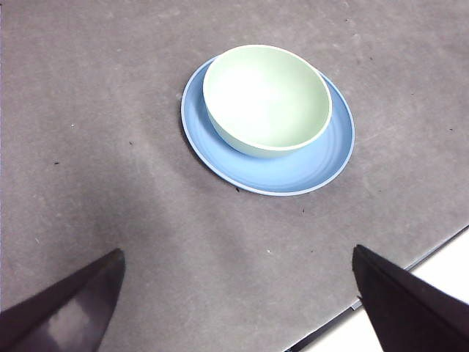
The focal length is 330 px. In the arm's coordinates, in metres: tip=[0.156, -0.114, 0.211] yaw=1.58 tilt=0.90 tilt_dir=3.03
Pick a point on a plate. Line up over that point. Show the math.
Plate: pixel (308, 165)
Going straight down, the gripper lands at: (207, 324)
Gap right in the picture ≈ 0.106 m
Gap up in the picture ≈ 0.165 m
Picture right, in the arm's axes = (cos(yaw), sin(yaw)) = (cos(1.58), sin(1.58)) = (-0.009, 1.000)
Picture up, in the arm's axes = (-sin(yaw), cos(yaw)) = (-1.000, -0.009)
Move = gap right · picture right + gap up · picture up = 0.106 · (-0.009, 1.000) + 0.165 · (-1.000, -0.009) = (-0.166, 0.105) m
Goal = tip + move = (0.156, -0.114) + (-0.166, 0.105) = (-0.010, -0.009) m
Length of the move = √((-0.166)² + 0.105²) = 0.196 m
Already lined up (within 0.02 m)? 0.196 ≥ 0.02, so no
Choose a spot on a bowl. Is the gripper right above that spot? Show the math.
Bowl: pixel (267, 100)
Going straight down, the gripper lands at: (207, 324)
Gap right in the picture ≈ 0.060 m
Gap up in the picture ≈ 0.250 m
Picture right, in the arm's axes = (cos(yaw), sin(yaw)) = (cos(1.58), sin(1.58)) = (-0.009, 1.000)
Picture up, in the arm's axes = (-sin(yaw), cos(yaw)) = (-1.000, -0.009)
Move = gap right · picture right + gap up · picture up = 0.060 · (-0.009, 1.000) + 0.250 · (-1.000, -0.009) = (-0.251, 0.058) m
Goal = tip + move = (0.156, -0.114) + (-0.251, 0.058) = (-0.095, -0.056) m
Length of the move = √((-0.251)² + 0.058²) = 0.258 m
Lined up (within 0.02 m)? 0.258 ≥ 0.02, so no
